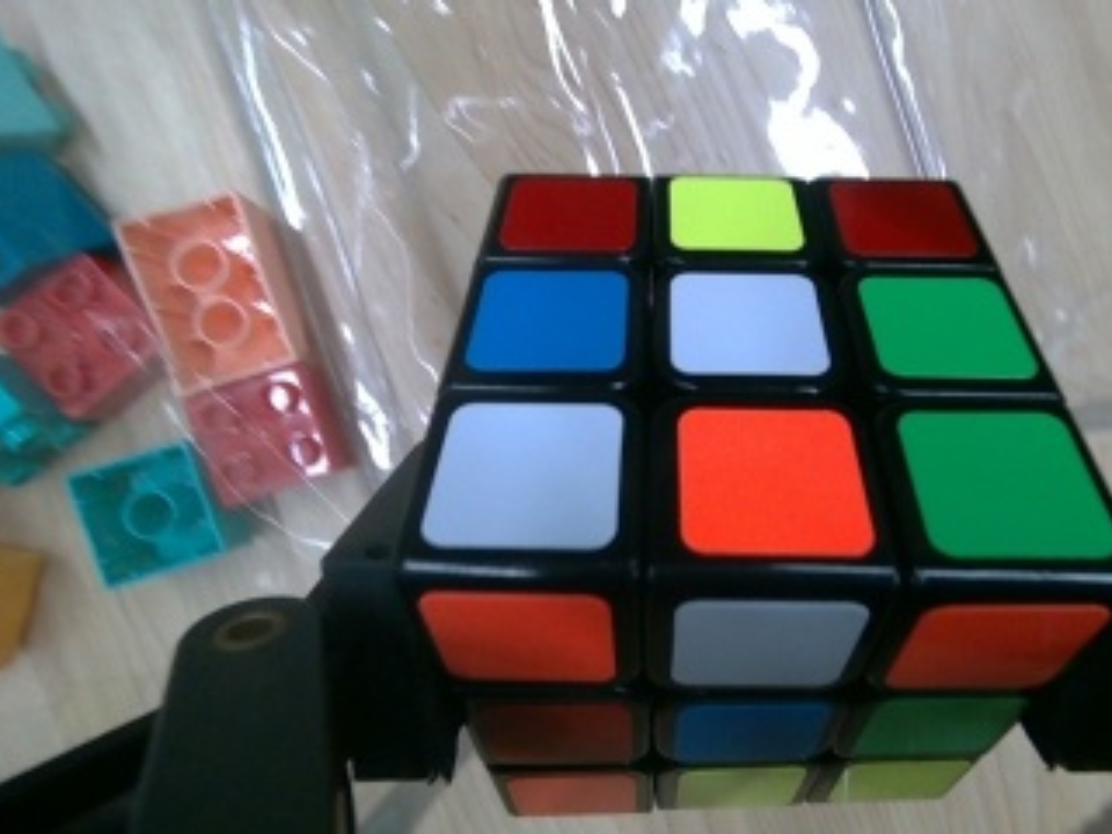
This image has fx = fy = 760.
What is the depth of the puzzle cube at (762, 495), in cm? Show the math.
Real size: about 6.4 cm
Endpoints: (415, 495), (1106, 495)
Size in pixels = 1106 - 415 = 691 px
Depth = focal length * real size / size in pixels = 760 * 6.4 / 691 = 7.0 cm
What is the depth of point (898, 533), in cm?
6.7
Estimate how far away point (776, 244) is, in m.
0.093
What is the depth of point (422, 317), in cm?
22.5
